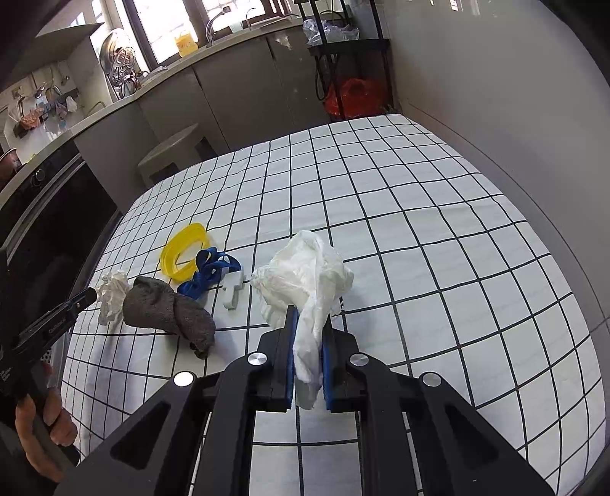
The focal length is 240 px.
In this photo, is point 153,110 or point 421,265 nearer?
point 421,265

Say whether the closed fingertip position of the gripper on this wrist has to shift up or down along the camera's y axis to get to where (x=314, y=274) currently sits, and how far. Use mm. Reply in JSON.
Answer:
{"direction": "up", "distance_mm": 29}

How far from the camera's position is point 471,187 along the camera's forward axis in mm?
215

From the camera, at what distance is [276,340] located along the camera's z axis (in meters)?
0.09

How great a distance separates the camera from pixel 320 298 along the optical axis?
0.350 feet

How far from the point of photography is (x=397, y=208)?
0.22 metres

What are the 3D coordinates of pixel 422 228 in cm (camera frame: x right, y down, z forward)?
(10.8, -3.0, 19.9)

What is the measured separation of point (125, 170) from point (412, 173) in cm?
104.2

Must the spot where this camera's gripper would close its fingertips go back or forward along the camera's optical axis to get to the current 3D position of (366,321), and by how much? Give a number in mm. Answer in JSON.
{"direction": "forward", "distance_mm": 32}

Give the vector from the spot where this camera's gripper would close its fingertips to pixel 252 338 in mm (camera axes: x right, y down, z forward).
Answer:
(-44, 25, 46)

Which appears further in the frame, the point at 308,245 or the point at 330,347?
the point at 308,245

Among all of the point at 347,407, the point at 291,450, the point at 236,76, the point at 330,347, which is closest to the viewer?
the point at 347,407

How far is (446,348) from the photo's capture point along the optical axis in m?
0.13

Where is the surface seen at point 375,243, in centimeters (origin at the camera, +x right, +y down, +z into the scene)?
(6.1, -1.6, 20.4)

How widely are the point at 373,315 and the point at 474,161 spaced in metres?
0.43

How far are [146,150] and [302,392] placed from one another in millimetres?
1229

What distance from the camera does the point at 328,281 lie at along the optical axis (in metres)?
0.12

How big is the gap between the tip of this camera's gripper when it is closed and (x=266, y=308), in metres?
0.03

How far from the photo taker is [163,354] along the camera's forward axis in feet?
0.60

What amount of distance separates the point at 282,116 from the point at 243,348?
107.2 cm

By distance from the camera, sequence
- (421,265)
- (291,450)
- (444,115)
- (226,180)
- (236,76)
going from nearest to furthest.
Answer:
(291,450) → (421,265) → (226,180) → (444,115) → (236,76)

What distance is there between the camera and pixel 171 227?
1.053 ft

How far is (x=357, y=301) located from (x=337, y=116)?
721 millimetres

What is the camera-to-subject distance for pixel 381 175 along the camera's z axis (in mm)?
266

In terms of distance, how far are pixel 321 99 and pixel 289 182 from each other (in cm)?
84.7

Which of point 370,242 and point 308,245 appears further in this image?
point 370,242

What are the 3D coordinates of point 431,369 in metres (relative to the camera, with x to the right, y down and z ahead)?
(0.082, 0.071, 0.126)
